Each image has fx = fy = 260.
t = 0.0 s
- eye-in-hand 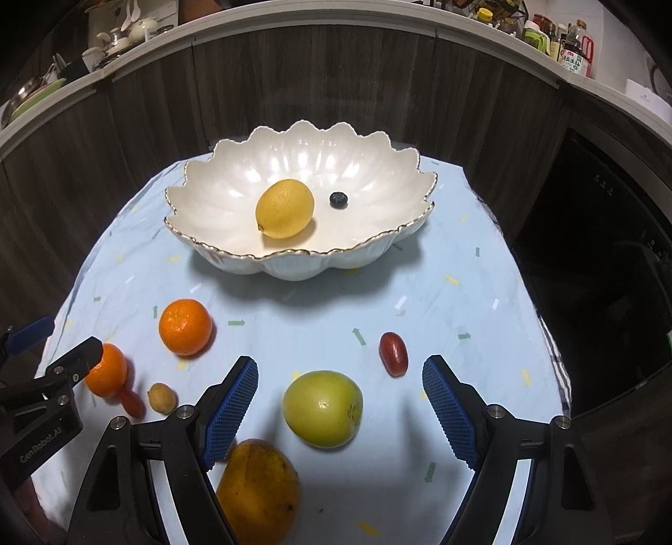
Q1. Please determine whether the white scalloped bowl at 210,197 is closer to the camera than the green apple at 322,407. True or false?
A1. false

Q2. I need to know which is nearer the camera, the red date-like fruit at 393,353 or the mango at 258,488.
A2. the mango

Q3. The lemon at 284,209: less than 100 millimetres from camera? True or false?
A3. false

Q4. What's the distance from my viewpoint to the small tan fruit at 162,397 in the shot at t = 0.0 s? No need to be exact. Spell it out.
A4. one hundred forty millimetres

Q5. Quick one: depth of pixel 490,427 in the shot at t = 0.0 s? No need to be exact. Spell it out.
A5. sixty-four millimetres

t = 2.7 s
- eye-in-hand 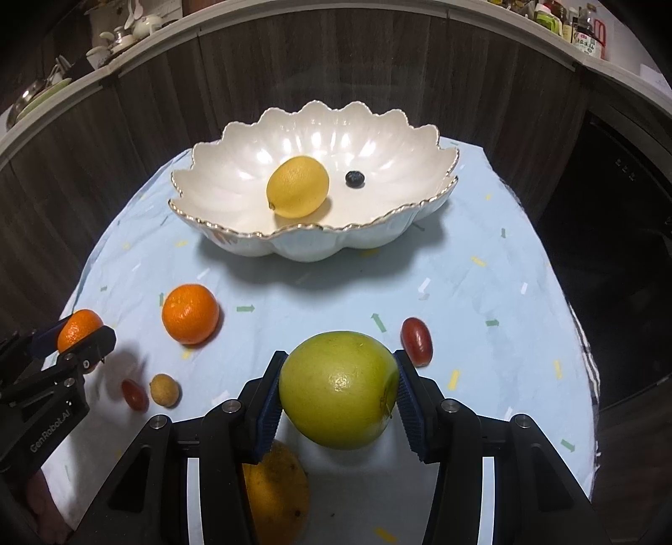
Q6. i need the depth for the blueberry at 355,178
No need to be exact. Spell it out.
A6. two hundred fifty-seven millimetres

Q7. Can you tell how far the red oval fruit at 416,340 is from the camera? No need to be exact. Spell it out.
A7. one hundred fifty-seven millimetres

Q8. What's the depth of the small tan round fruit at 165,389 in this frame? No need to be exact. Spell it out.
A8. one hundred thirty-three millimetres

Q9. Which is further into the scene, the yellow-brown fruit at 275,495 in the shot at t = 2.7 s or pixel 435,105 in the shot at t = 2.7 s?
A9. pixel 435,105 in the shot at t = 2.7 s

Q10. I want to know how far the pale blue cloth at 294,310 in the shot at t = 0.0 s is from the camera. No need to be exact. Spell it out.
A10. two hundred twelve millimetres

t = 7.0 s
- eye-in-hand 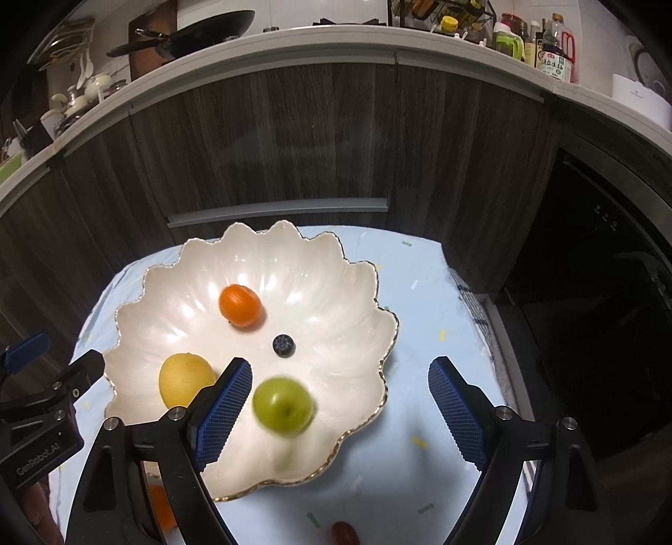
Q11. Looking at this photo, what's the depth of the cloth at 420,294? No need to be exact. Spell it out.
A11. two hundred eighty-seven millimetres

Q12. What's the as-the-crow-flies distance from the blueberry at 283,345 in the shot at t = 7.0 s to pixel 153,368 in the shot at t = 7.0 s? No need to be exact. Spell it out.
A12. one hundred forty-eight millimetres

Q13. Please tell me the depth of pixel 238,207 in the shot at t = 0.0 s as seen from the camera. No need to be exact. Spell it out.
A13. two hundred eighty-five millimetres

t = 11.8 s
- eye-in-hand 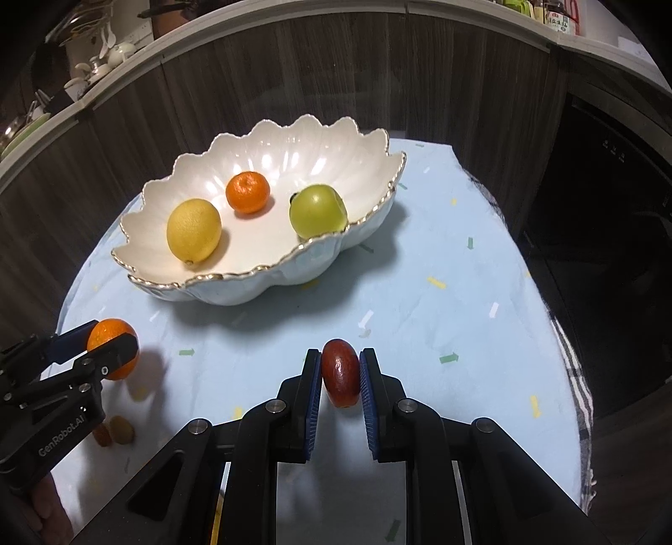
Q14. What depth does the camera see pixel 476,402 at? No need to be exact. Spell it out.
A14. one hundred thirty-one millimetres

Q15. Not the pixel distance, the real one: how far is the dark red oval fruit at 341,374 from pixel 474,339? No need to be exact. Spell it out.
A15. one hundred two millimetres

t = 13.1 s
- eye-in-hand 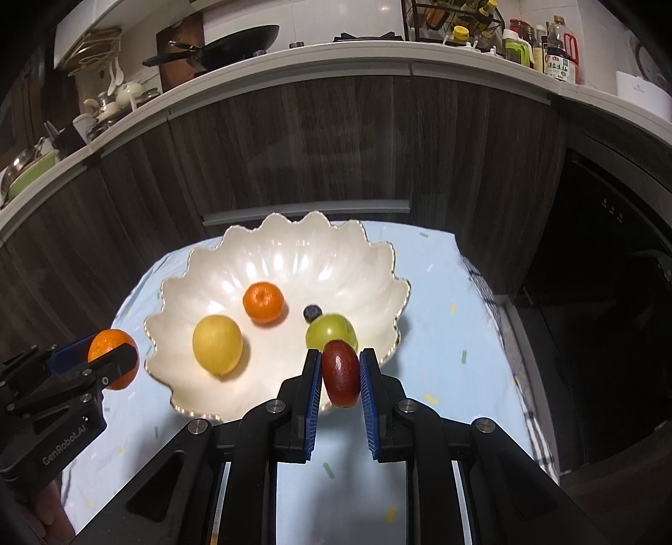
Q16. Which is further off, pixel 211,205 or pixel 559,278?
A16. pixel 211,205

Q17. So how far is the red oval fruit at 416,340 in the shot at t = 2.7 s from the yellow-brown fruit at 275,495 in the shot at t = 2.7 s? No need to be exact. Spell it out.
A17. one hundred twenty-two millimetres

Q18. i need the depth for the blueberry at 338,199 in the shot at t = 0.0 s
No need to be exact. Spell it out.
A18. two hundred eighty millimetres

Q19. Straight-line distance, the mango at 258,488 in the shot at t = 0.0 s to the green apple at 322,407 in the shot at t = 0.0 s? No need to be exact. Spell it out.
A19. sixty millimetres

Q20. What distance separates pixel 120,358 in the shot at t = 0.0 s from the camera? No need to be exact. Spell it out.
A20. one hundred forty-seven millimetres

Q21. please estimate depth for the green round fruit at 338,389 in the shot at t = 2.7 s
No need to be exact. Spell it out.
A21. seventy-nine millimetres

